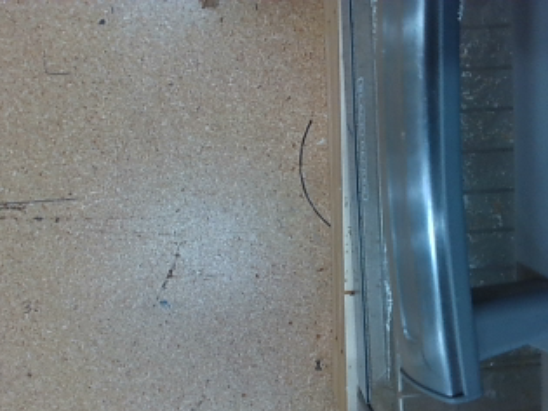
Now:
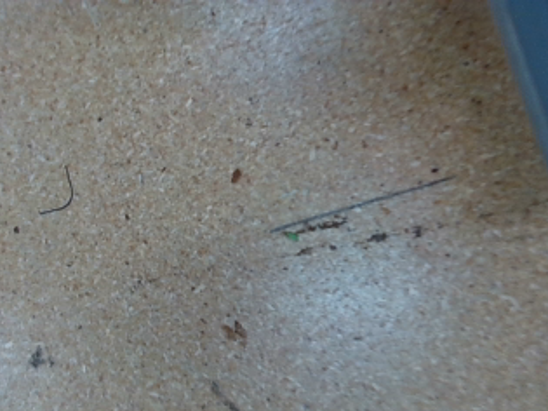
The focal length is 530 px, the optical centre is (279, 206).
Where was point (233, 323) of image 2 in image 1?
out of view
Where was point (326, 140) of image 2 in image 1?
[22, 167]
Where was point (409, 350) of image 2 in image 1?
[42, 271]
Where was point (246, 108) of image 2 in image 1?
out of view
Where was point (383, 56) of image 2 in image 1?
[56, 136]
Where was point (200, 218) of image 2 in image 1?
out of view
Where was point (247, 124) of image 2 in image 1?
out of view
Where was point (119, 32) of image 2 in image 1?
out of view
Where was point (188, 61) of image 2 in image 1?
out of view
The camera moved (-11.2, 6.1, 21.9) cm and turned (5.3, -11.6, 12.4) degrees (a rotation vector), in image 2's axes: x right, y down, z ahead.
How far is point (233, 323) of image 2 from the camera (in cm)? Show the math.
Match in image 1: out of view, so can't triangulate
Estimated depth ≈ 18.0 cm
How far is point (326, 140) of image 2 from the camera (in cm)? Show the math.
Match in image 1: (22, 167)
Lens distortion: small
Corrected for the turn = (22, 167) rotated by (-5.3, 11.6, -12.4) degrees = (146, 258)
Disparity in x = 146 - 326 = -180 px
Pixels from centre = 146 - 279 = -133 px
Depth = (focal length · move right - pixels from centre · move ahead) / disparity = (530 · (-11.2) - (-133) · 21.9) / (-180) = (-5936 - (-2912.7)) / (-180) = -3023.3 / (-180) = 16.8 cm
